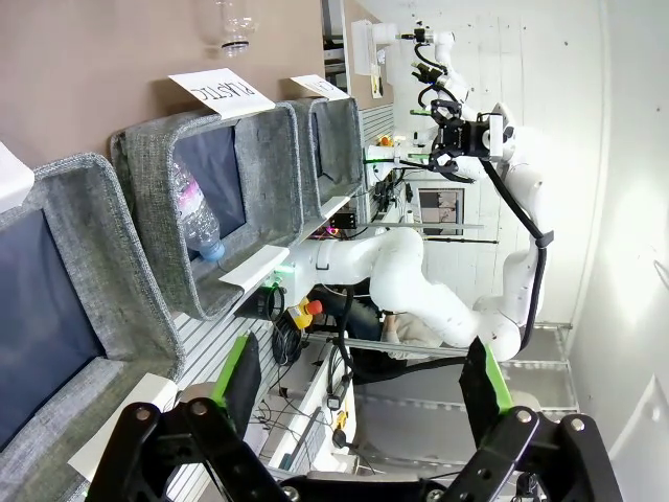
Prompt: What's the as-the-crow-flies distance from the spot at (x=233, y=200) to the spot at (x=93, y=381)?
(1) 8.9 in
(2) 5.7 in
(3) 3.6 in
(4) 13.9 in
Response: (4) 13.9 in

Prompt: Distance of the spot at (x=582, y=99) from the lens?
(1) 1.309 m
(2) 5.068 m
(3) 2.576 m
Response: (3) 2.576 m

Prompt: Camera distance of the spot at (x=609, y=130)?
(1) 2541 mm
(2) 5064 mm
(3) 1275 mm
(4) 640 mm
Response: (1) 2541 mm

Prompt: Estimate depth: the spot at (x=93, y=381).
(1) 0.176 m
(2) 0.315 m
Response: (2) 0.315 m

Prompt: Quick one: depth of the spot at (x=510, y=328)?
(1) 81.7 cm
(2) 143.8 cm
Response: (1) 81.7 cm

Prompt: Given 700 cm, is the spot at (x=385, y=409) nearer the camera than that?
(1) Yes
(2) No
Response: (1) Yes

